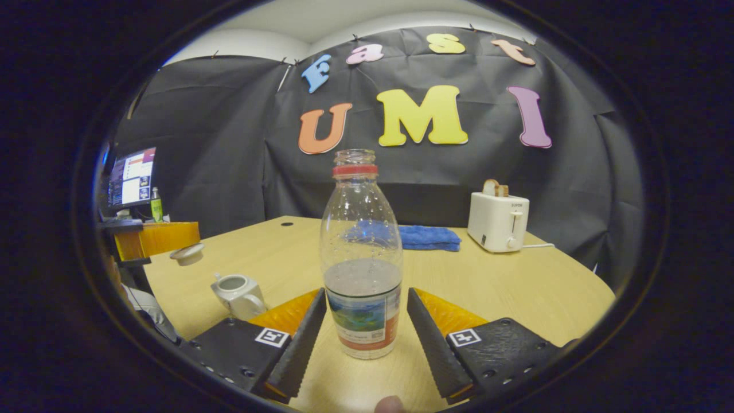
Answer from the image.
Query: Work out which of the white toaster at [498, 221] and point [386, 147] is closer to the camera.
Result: Going with the white toaster at [498, 221].
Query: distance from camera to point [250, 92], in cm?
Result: About 86.8 cm.
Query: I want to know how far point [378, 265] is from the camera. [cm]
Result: About 11.5 cm.
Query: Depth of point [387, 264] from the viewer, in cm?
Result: I'd estimate 11.8 cm.
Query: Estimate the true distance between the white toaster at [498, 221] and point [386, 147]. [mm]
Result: About 545 mm.
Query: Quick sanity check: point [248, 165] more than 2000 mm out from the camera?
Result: No
